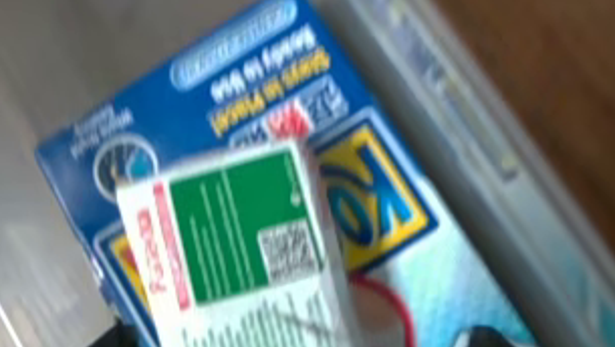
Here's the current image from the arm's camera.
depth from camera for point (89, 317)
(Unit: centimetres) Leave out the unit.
23.2
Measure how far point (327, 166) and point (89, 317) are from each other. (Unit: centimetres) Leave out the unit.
10.6
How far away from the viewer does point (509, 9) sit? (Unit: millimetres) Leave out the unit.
229
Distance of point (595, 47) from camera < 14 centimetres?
no
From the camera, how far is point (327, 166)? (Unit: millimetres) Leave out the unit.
192
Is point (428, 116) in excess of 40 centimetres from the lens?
no
